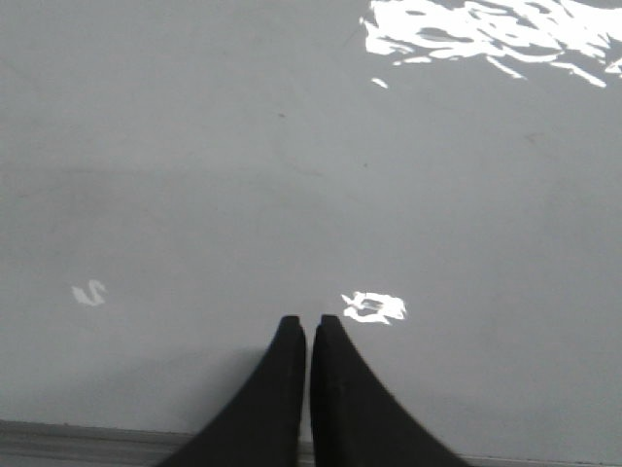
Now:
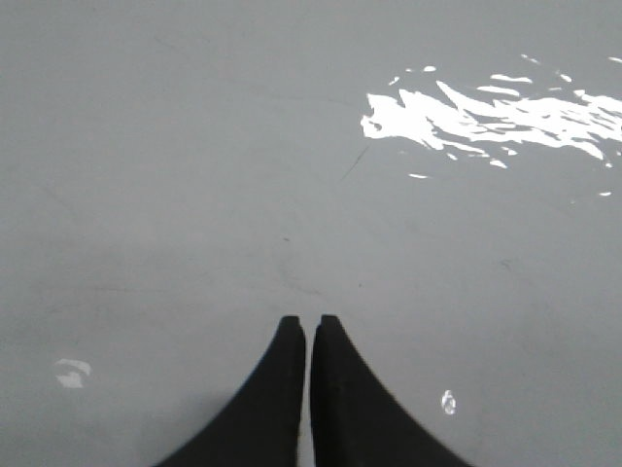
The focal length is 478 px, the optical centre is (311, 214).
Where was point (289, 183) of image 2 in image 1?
[284, 51]
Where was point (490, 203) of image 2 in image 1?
[516, 71]
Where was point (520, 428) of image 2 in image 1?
[537, 312]
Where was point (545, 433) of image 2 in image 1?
[565, 317]
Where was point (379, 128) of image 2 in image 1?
out of view
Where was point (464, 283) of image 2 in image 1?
[482, 162]
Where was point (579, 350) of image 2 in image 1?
[608, 231]
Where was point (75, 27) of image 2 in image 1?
out of view
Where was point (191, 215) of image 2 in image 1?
[173, 89]
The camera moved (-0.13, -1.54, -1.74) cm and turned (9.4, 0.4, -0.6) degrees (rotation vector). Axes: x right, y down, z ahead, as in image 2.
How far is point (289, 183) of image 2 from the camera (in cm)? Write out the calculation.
In image 1: (284, 51)
Lens distortion: small
With the camera's turn undone = (284, 51) rotated by (-9.4, -0.4, 0.6) degrees = (283, 134)
Parallax in y = 134 − 183 = -49 px
Pixels from centre = 134 − 214 = -80 px
Depth = (focal length × move down − pixels from centre × move ahead) ÷ parallax = (478 × (-1.54) − (-80) × (-1.74)) ÷ (-49) = (-736.12 − 139.2) ÷ (-49) = -875.32 ÷ (-49) = 17.9 cm
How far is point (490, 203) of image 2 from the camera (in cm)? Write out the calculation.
In image 1: (516, 71)
Lens distortion: small
With the camera's turn undone = (516, 71) rotated by (-9.4, -0.4, 0.6) degrees = (506, 155)
Parallax in y = 155 − 203 = -48 px
Pixels from centre = 155 − 214 = -59 px
Depth = (focal length × move down − pixels from centre × move ahead) ÷ parallax = (478 × (-1.54) − (-59) × (-1.74)) ÷ (-48) = (-736.12 − 102.66) ÷ (-48) = -838.78 ÷ (-48) = 17.5 cm
